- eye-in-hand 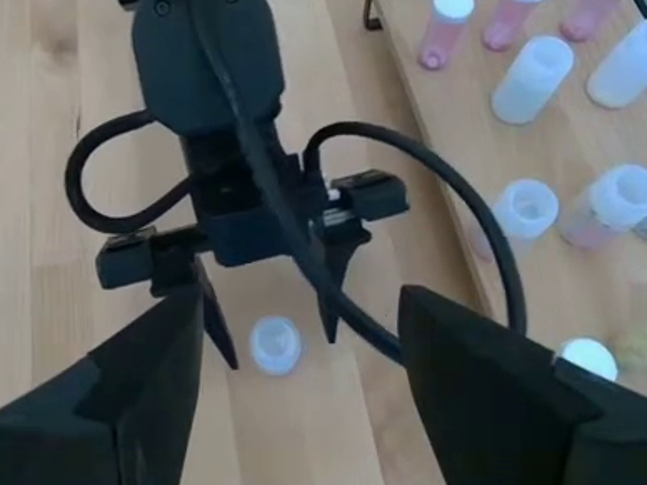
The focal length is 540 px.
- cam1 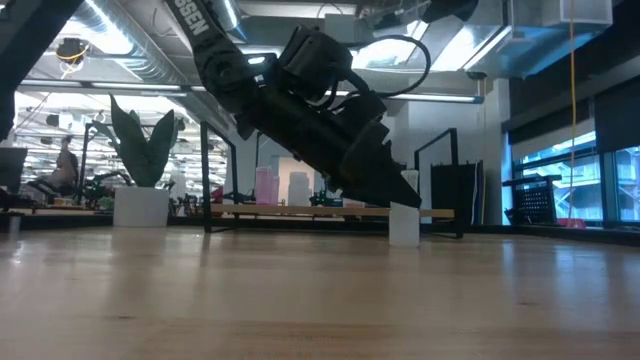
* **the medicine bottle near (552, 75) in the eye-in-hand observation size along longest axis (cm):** 6.7
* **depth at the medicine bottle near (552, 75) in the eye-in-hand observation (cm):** 34.6
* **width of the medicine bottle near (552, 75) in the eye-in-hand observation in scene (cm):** 3.4
